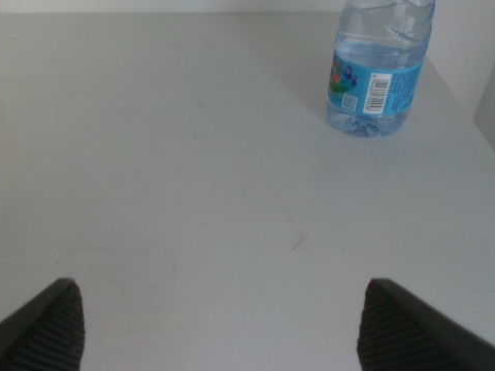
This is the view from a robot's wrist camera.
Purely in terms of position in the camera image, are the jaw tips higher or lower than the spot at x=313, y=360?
higher
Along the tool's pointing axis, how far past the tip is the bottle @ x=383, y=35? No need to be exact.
234 mm
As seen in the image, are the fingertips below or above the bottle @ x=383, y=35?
below
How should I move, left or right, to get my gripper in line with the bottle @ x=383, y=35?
right
